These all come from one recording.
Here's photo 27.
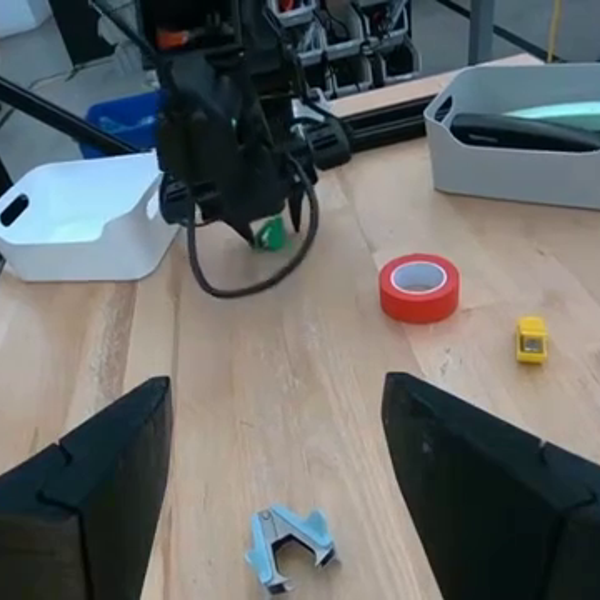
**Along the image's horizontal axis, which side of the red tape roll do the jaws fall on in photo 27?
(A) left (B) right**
(A) left

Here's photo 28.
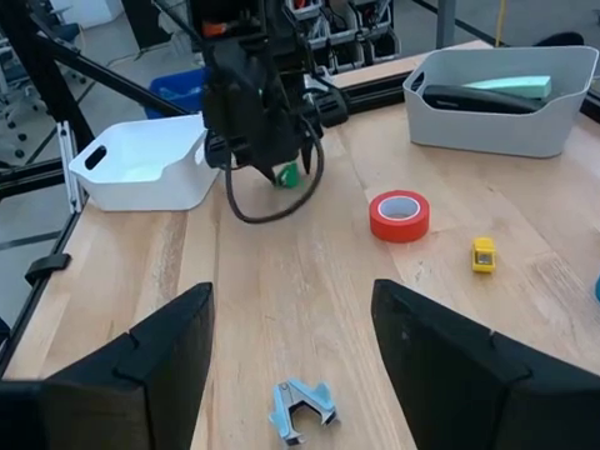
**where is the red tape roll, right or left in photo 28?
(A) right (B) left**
(A) right

